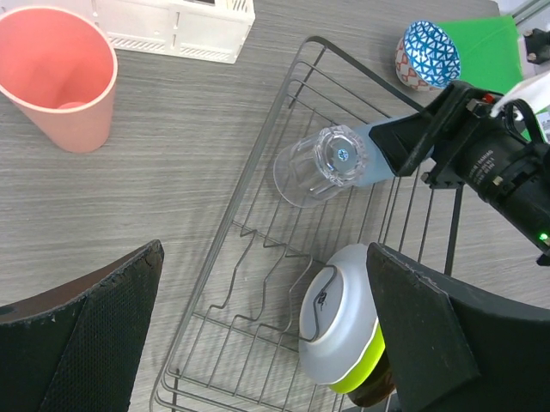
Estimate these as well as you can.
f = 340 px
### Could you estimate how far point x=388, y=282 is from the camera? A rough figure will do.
12 cm

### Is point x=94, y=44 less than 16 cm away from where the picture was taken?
no

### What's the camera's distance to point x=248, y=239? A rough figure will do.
41 cm

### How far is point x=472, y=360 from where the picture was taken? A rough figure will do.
7 cm

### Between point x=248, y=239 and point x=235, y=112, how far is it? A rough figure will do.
16 cm

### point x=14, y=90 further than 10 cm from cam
yes

